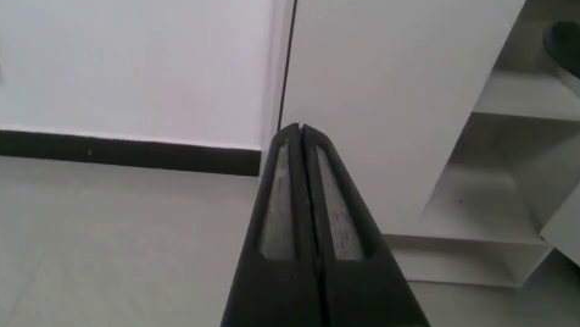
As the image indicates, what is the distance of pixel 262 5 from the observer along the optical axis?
2.415 feet

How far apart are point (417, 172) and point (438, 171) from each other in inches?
1.27

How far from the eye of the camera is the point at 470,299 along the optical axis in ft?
2.838

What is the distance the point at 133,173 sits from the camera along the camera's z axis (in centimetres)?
91.4

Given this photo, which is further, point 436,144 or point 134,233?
point 134,233

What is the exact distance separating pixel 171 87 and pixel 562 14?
2.481ft

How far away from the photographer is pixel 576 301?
89.5 centimetres

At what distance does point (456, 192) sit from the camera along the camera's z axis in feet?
2.805

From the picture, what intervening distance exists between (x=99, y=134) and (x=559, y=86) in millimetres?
935

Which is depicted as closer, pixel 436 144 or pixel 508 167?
pixel 436 144

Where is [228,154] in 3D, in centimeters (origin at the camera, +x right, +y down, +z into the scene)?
(-14.5, -2.3, 92.4)

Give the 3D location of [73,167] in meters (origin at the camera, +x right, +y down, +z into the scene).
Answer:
(-0.504, 0.009, 0.899)

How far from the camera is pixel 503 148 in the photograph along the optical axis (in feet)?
2.943

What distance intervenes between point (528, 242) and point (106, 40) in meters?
0.903

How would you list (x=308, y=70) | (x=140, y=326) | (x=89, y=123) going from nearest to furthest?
(x=308, y=70) → (x=140, y=326) → (x=89, y=123)

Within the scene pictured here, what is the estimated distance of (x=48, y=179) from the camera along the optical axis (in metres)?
0.868

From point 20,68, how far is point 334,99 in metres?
0.665

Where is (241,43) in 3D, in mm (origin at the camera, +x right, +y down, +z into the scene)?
(-97, -238, 777)

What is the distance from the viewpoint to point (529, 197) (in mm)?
831

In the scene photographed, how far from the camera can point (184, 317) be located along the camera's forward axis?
0.720 metres

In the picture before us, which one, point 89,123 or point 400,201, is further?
point 89,123

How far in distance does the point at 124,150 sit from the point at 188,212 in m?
0.211

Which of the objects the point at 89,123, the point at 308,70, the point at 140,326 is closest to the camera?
the point at 308,70
